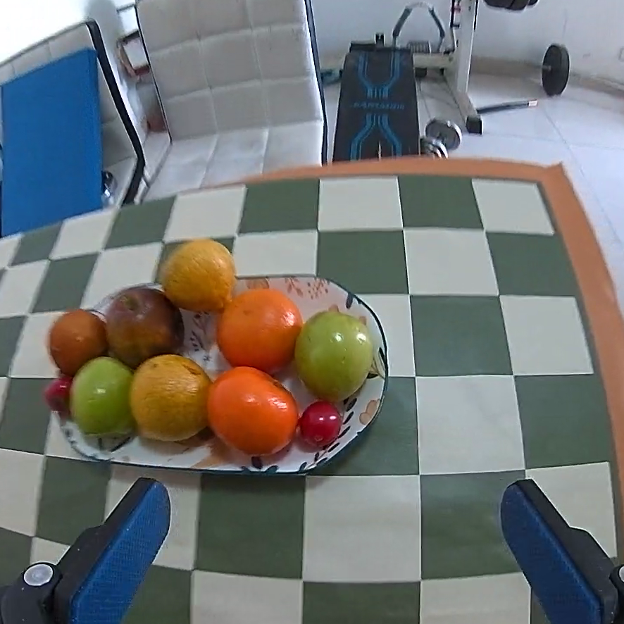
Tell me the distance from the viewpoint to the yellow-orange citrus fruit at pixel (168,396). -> 271 millimetres
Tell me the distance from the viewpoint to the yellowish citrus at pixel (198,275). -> 301 millimetres
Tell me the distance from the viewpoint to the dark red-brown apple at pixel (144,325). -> 302 millimetres
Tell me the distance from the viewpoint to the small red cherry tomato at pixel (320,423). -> 285 millimetres
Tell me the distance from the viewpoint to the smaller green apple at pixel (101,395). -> 285 millimetres
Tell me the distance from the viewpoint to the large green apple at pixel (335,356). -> 282 millimetres
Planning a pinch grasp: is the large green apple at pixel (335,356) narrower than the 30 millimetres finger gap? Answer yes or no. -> No
